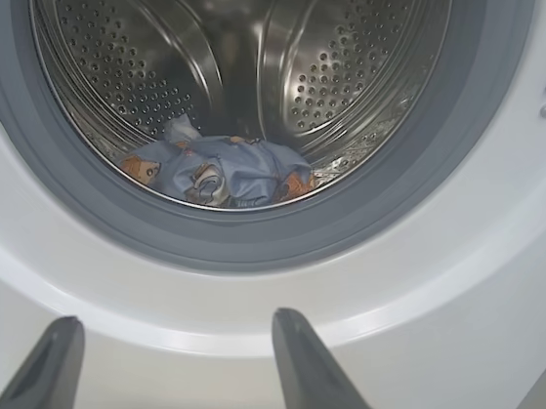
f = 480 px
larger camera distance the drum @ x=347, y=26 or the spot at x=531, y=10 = drum @ x=347, y=26
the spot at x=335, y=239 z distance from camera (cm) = 35.6
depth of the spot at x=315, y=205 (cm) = 37.2
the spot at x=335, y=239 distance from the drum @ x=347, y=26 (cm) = 31.3
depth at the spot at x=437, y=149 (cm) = 32.1
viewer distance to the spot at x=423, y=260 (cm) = 36.5
